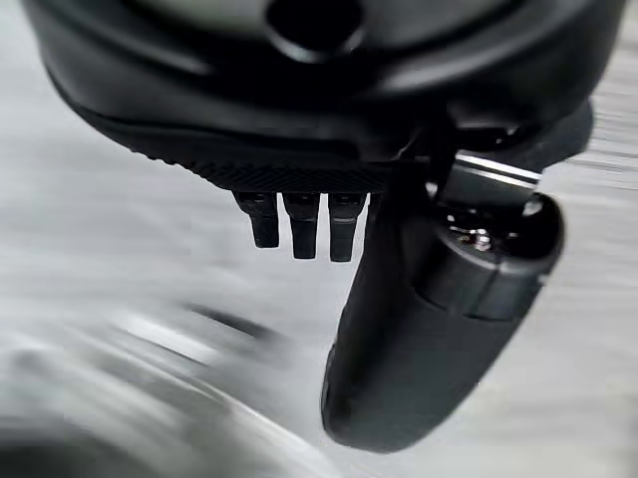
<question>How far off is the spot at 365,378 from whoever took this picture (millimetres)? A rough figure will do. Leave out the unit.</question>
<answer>71</answer>
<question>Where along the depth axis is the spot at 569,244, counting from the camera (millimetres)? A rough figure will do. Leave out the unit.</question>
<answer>652</answer>
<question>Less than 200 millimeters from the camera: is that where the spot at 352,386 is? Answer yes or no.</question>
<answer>Yes</answer>
